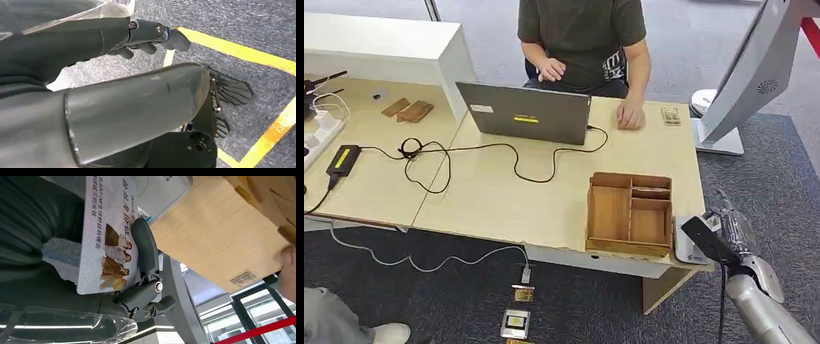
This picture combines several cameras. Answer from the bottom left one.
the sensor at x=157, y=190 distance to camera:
14.3cm.
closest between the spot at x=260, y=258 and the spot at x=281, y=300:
The spot at x=260, y=258.
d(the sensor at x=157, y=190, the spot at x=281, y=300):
361.2cm.
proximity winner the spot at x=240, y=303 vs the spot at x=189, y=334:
The spot at x=189, y=334.
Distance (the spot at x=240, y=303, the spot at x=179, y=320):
252.6cm.
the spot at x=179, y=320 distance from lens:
114.0cm.
